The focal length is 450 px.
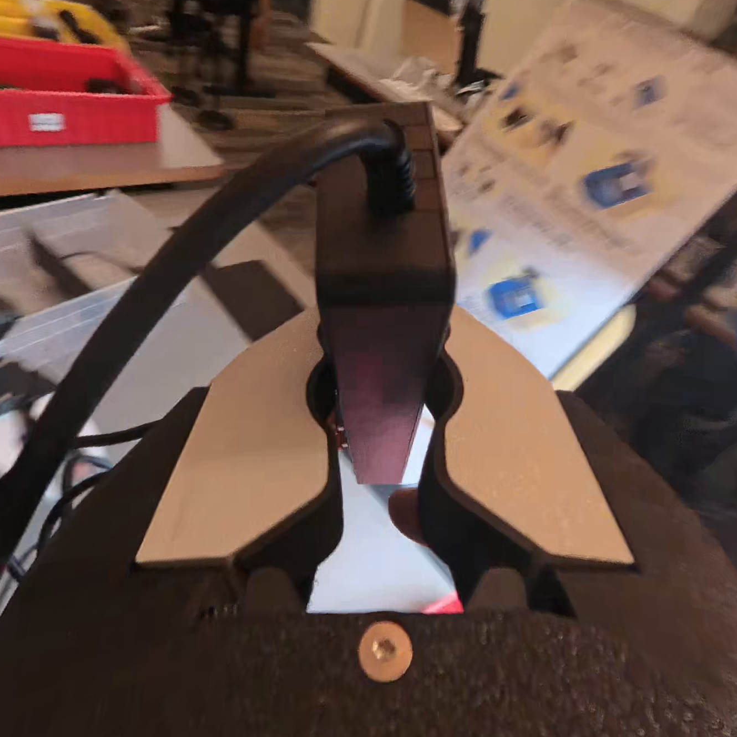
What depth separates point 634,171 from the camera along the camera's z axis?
1.446ft

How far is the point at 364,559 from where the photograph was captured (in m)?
0.571

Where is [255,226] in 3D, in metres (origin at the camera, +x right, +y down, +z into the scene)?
(-0.248, -0.313, 0.968)

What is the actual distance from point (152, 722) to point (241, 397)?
0.179ft

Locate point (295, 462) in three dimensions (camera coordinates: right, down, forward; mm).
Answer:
(-12, 16, 79)

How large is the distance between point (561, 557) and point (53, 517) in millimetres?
570

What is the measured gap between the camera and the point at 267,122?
3.113 m

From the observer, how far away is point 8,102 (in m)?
0.773

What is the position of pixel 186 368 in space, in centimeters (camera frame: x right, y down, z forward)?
(-27.1, -0.3, 68.2)

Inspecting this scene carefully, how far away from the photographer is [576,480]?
0.074 m

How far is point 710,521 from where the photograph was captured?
5.744ft

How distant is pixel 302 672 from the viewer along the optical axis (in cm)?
5.1

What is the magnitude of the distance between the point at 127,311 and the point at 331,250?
31 millimetres

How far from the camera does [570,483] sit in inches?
2.91

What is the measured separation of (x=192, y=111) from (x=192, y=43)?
3.587 feet

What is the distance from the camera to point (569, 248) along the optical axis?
1.562 feet

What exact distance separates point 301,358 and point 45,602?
5.9cm

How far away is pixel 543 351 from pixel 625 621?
0.474 m
